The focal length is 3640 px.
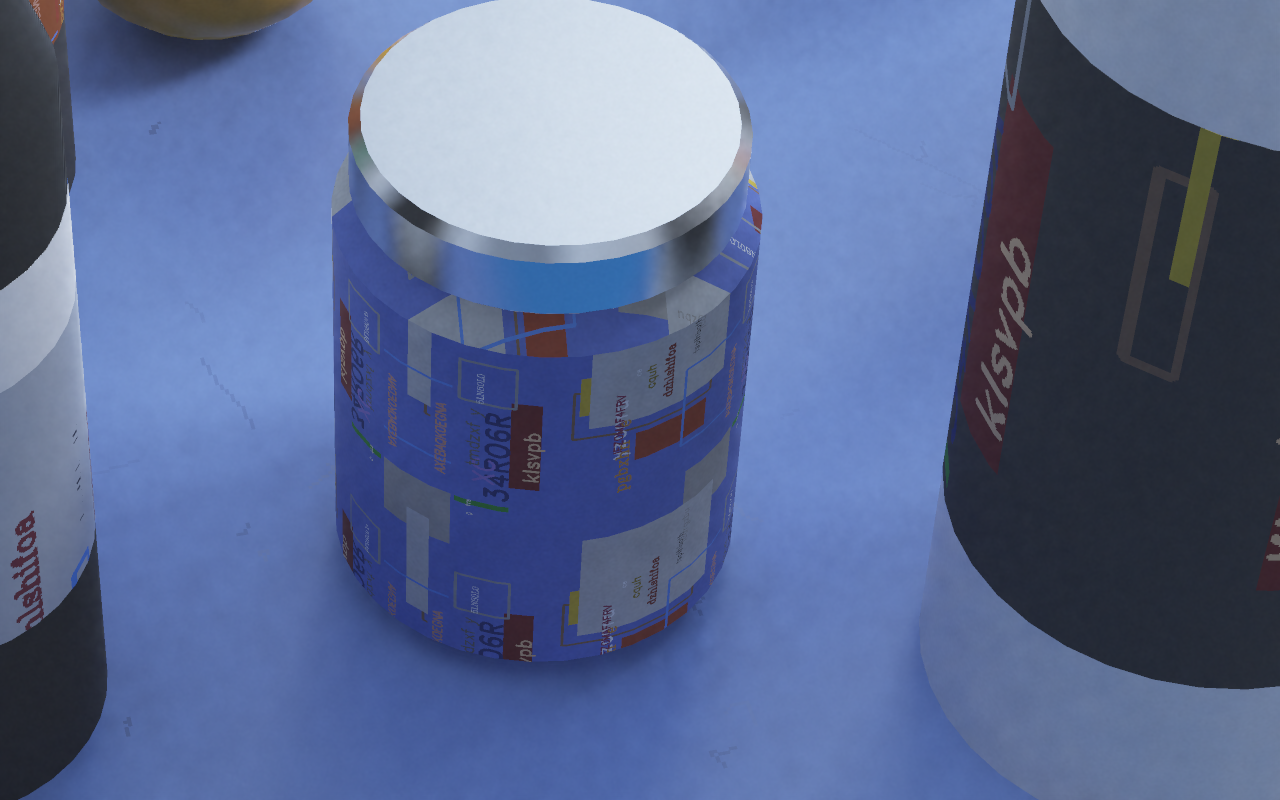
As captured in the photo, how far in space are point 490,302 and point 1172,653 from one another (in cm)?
12.5

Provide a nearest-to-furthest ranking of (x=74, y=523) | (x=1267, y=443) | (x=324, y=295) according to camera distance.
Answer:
1. (x=1267, y=443)
2. (x=74, y=523)
3. (x=324, y=295)

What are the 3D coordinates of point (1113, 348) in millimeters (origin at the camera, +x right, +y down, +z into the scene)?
(72, -8, 555)

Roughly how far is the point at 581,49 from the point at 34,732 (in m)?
0.147

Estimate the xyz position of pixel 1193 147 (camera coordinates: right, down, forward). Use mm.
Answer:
(79, -36, 522)

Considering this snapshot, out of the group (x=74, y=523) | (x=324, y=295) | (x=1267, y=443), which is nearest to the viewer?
(x=1267, y=443)

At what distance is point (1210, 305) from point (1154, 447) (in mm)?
32

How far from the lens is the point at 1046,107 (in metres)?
0.543

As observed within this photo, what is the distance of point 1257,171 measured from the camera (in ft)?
1.705

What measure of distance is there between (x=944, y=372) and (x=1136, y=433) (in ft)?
0.467

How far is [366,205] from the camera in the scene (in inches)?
23.24

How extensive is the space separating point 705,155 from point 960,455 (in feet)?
0.222

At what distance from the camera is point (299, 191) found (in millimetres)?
731

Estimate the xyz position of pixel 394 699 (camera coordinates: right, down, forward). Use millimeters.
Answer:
(-43, 53, 638)

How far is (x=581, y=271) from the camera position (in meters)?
0.577

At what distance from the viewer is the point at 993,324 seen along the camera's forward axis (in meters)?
0.582

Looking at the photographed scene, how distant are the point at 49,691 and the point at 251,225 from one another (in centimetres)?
14.5

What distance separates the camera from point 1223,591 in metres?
0.580

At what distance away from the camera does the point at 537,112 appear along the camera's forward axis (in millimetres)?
597

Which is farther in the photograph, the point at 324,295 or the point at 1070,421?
the point at 324,295

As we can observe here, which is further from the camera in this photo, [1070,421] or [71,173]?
[71,173]

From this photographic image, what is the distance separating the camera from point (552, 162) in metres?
0.589
